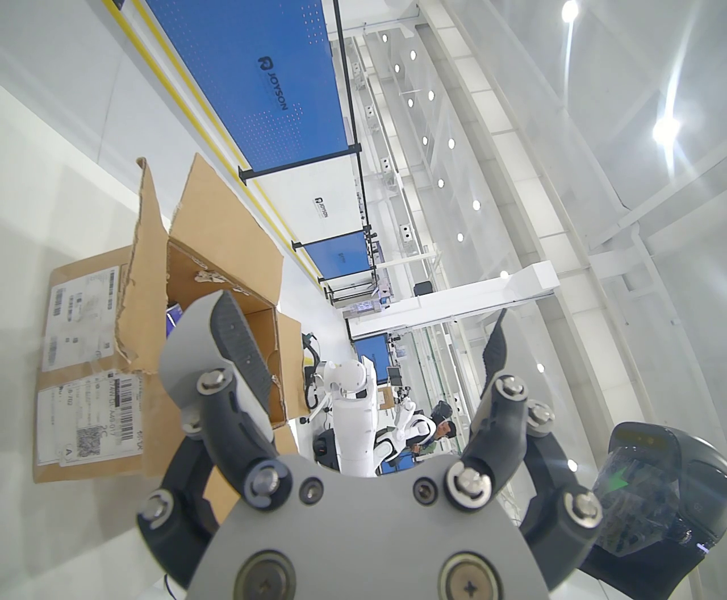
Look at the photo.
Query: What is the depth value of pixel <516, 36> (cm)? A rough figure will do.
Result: 542cm
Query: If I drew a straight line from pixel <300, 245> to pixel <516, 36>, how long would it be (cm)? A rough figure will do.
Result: 667cm
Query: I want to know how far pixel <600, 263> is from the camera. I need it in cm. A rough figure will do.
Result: 576cm
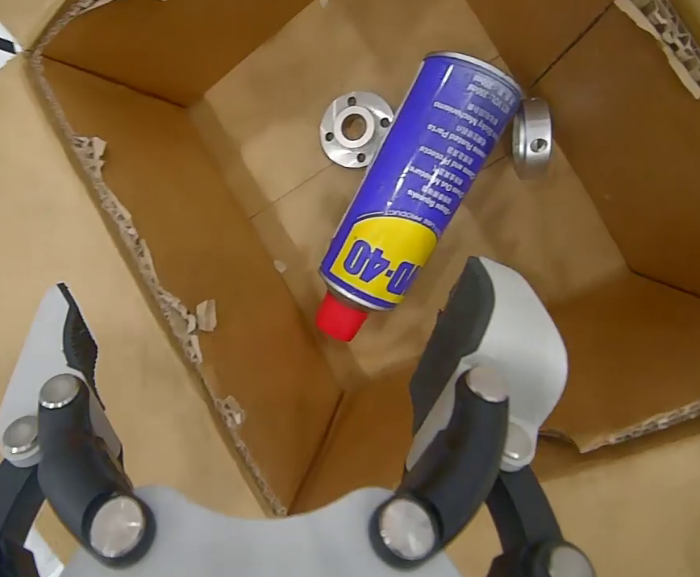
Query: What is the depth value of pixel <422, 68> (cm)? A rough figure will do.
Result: 23cm
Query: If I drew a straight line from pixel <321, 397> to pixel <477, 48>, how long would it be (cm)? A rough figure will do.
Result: 28cm
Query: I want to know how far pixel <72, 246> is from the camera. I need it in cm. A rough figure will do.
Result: 18cm
